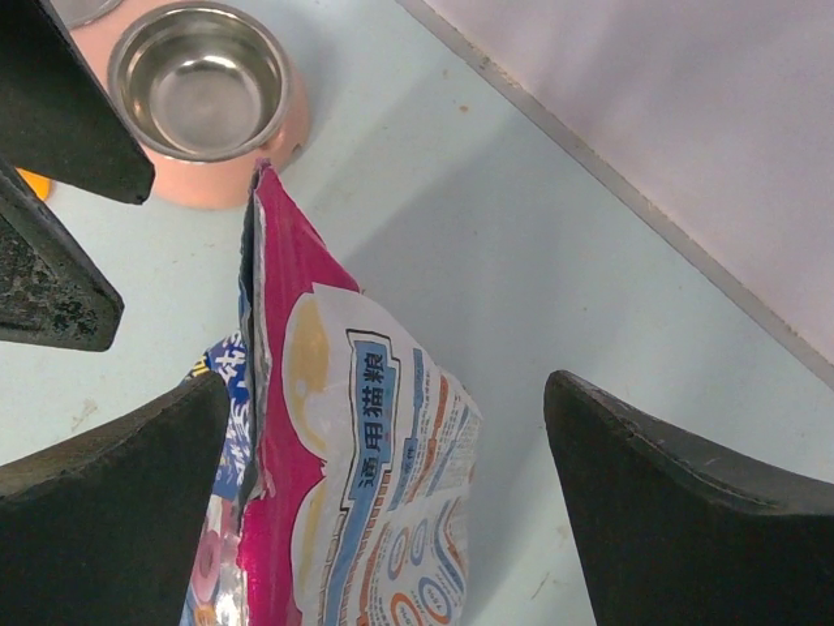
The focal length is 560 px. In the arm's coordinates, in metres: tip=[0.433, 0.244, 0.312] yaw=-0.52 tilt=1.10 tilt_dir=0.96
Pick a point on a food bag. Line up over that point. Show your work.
Food bag: pixel (362, 420)
Spot straight below the gripper: (359, 395)
Error right in the image ≈ 0.001 m
Error up in the image ≈ -0.008 m
Image right, in the arm's axes = (cos(yaw), sin(yaw)) = (cos(-0.52), sin(-0.52)) = (0.868, -0.497)
Image up, in the arm's axes = (-sin(yaw), cos(yaw)) = (0.497, 0.868)
Move = error right * image right + error up * image up = 0.001 * (0.868, -0.497) + (-0.008) * (0.497, 0.868) = (-0.003, -0.007) m
Goal = tip + move = (0.433, 0.244) + (-0.003, -0.007) = (0.430, 0.237) m
Length of the move = sqrt((-0.003)^2 + (-0.007)^2) = 0.008 m
Already lined up (within 0.02 m)? 0.008 < 0.02, so yes
